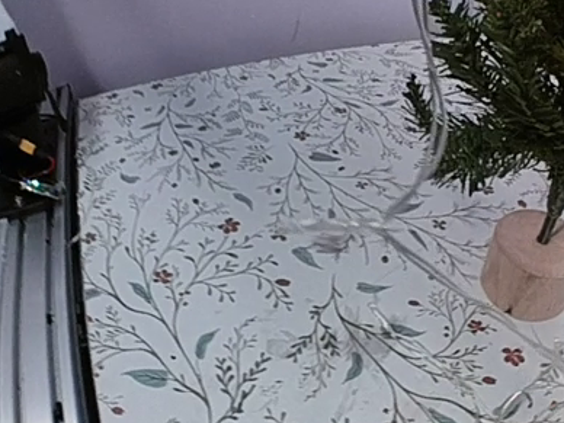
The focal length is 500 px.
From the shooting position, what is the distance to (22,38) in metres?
0.43

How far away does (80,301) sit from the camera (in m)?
0.37

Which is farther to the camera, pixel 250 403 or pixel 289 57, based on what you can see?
pixel 289 57

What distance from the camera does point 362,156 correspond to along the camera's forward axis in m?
0.51

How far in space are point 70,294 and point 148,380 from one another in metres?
0.12

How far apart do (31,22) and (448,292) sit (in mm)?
655

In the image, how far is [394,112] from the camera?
58.4 centimetres

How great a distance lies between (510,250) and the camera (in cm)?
32.5

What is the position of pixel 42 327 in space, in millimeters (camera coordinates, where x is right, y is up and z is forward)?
(-186, -88, 347)

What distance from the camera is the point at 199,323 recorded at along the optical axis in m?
0.35

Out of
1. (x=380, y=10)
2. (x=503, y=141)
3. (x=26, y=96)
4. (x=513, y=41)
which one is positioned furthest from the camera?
(x=380, y=10)

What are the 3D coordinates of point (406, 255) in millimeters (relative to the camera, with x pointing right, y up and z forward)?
(101, -35, 395)

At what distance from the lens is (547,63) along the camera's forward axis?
205 millimetres

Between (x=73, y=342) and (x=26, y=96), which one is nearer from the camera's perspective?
(x=73, y=342)

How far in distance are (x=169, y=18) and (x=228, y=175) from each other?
1.143 ft

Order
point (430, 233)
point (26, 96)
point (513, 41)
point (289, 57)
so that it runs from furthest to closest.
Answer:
point (289, 57) → point (26, 96) → point (430, 233) → point (513, 41)

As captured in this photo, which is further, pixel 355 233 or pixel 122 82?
pixel 122 82

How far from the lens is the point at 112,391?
0.30 metres

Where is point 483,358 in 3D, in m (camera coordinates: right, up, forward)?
(0.138, -0.101, 0.312)

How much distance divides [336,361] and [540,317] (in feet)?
0.52

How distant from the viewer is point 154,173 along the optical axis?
50.1cm

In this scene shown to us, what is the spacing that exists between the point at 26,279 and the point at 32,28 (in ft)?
1.42

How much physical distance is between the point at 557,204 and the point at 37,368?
0.38m
